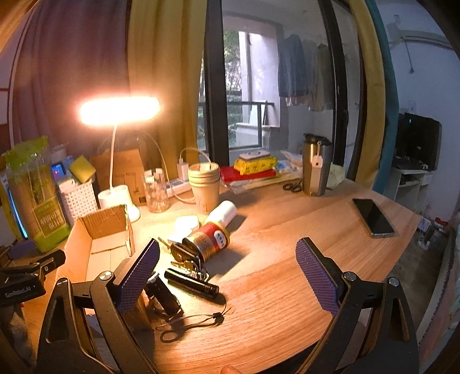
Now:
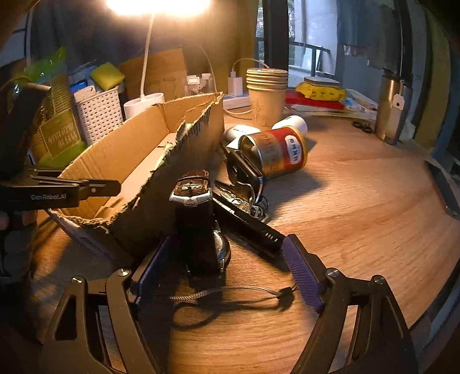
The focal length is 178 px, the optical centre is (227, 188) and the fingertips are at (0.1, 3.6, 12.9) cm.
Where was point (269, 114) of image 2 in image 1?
[207, 203]
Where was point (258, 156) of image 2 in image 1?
[196, 247]
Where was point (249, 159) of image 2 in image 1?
[189, 249]
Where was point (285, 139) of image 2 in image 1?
[213, 235]
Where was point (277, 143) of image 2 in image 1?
[208, 238]
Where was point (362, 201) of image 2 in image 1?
[277, 257]
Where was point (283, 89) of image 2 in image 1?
[217, 182]
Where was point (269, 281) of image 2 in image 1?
[211, 310]
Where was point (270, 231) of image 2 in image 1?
[207, 284]
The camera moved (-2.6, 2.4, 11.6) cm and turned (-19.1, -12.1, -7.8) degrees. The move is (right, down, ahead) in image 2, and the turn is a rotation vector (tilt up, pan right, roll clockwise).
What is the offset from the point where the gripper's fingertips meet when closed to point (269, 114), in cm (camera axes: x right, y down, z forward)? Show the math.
In image 1: (207, 203)
Lens distortion: too large to triangulate
Depth by eye: about 28.1 cm
Right of the camera: about 7.2 cm
Down from the camera: about -12.6 cm
From the fingertips = (right, down, depth) - fingertips = (7.2, -12.6, 28.1) - (0.1, 3.6, 12.9) = (7.1, -16.2, 15.2) cm
Would the fingertips close on that exact spot? no
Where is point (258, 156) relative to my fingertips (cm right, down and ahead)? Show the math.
In image 1: (196, 247)
Lens distortion: too large to triangulate
Depth by eye: about 16.5 cm
Right of the camera = (x - centre x) * depth / focal length = (258 - 227) * 16.5 / 178 = 2.9 cm
Down from the camera = (y - centre y) * depth / focal length = (156 - 188) * 16.5 / 178 = -3.0 cm
From the fingertips = (right, down, depth) - fingertips = (2.9, -3.0, 16.5) - (0.1, 3.6, 12.9) = (2.8, -6.6, 3.6) cm
Would the fingertips close on that exact spot? no
